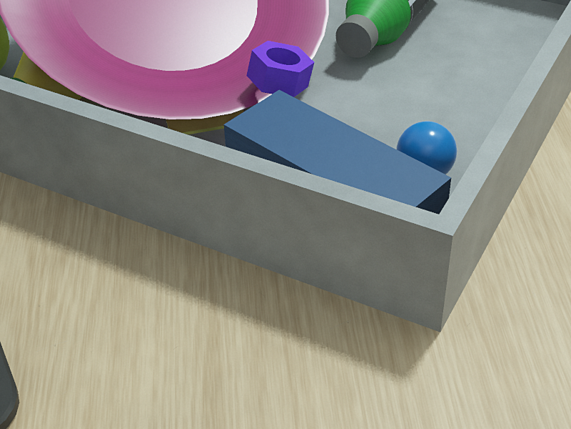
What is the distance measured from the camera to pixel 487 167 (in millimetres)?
542

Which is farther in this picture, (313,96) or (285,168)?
(313,96)

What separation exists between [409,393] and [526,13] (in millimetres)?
413

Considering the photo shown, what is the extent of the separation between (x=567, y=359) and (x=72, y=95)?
15.37 inches

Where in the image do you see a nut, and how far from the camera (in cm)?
(280, 68), 65.3 cm

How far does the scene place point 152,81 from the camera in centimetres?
68.2

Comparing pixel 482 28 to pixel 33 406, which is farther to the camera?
pixel 482 28

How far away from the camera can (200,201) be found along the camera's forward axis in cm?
58.3

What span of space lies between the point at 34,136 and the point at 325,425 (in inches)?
10.68

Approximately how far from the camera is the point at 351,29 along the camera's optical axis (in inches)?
28.69

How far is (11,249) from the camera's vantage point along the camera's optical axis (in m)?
0.610

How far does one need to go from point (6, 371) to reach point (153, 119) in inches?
9.65

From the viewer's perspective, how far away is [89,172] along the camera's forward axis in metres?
0.619

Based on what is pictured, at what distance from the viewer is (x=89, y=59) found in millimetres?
678

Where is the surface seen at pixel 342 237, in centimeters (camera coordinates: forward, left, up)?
(54.1, -3.2, -1.3)

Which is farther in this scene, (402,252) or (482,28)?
(482,28)

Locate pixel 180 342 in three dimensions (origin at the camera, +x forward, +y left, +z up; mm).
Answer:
(549, 60, -73)

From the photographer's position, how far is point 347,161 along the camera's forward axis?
0.593m
